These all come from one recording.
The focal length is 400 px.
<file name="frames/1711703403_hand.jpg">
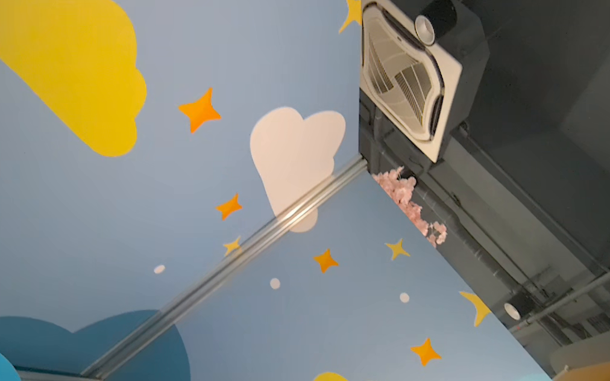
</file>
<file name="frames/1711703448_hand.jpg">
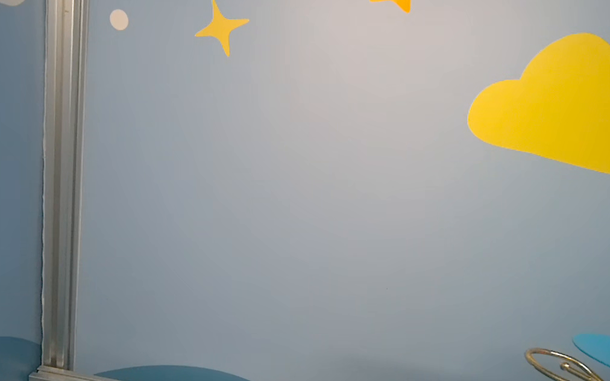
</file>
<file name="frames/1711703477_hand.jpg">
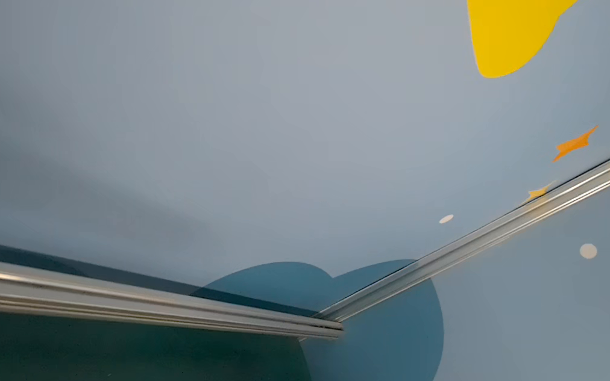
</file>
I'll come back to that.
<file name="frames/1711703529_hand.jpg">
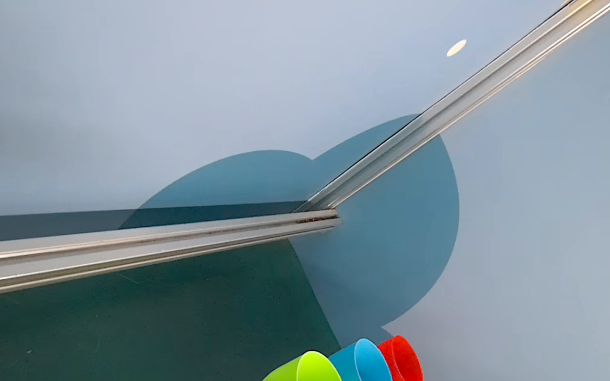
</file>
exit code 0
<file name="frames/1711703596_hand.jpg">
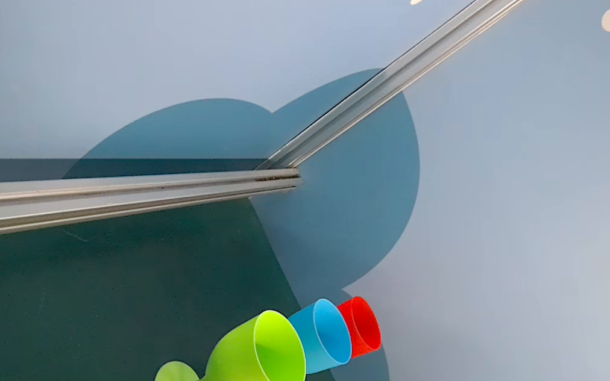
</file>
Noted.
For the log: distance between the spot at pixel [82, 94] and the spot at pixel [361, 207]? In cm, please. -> 52.2 cm
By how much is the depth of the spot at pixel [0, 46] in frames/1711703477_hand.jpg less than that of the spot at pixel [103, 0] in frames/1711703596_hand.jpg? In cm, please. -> 4.9 cm
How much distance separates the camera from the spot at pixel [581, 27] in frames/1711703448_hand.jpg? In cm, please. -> 52.8 cm
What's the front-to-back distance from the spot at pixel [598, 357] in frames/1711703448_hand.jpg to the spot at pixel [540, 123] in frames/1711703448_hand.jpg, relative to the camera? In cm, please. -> 24.4 cm
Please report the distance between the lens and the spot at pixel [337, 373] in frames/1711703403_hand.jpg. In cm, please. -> 85.7 cm
